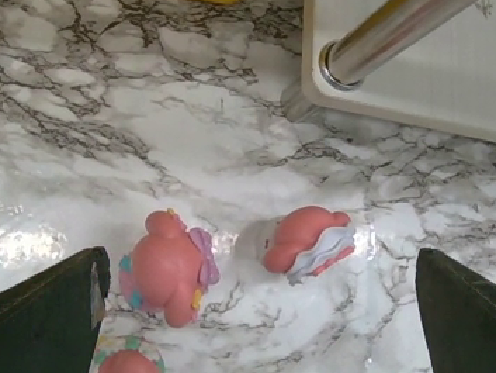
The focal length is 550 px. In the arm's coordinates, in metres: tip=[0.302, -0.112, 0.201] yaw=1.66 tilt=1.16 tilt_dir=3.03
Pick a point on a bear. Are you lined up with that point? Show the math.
Bear: pixel (167, 268)
Spot straight below the gripper: (159, 293)
Offset right in the picture ≈ 0.003 m
Offset up in the picture ≈ 0.012 m
Picture right, in the arm's axes = (cos(yaw), sin(yaw)) = (cos(1.66), sin(1.66)) = (-0.089, 0.996)
Picture up, in the arm's axes = (-sin(yaw), cos(yaw)) = (-0.996, -0.089)
Move = offset right × picture right + offset up × picture up = 0.003 × (-0.089, 0.996) + 0.012 × (-0.996, -0.089) = (-0.012, 0.002) m
Target = tip + move = (0.302, -0.112) + (-0.012, 0.002) = (0.290, -0.110) m
Distance to move = √((-0.012)² + 0.002²) = 0.012 m
Lined up (within 0.02 m)? 0.012 < 0.02, so yes
